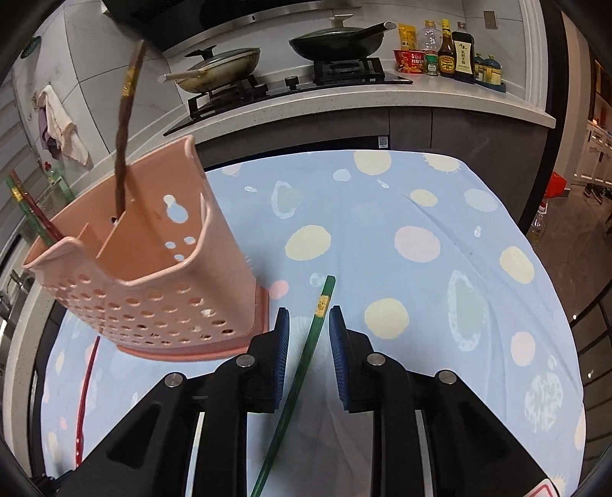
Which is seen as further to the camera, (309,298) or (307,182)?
(307,182)

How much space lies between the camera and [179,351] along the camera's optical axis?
0.16m

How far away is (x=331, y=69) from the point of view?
595 millimetres

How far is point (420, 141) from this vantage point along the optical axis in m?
0.52

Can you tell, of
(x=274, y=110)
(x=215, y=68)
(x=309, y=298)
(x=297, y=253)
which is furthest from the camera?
(x=215, y=68)

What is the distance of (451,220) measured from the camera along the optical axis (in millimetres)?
219

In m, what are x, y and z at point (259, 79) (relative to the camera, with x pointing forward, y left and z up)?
(0.820, 0.211, 0.788)

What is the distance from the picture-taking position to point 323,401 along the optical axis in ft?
0.45

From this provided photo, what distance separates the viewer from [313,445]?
0.12m

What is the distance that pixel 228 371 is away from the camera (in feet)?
0.23

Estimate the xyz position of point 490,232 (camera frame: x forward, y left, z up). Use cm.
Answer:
(19.8, -19.7, 2.7)

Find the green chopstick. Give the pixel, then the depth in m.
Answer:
(306, 351), 0.162 m

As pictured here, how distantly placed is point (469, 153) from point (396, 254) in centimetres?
57.7

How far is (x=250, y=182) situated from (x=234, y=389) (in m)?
0.30

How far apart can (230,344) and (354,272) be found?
11.7 centimetres

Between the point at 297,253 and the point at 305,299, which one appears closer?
the point at 305,299

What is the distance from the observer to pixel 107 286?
0.09 metres

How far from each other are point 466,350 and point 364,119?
1.732 feet
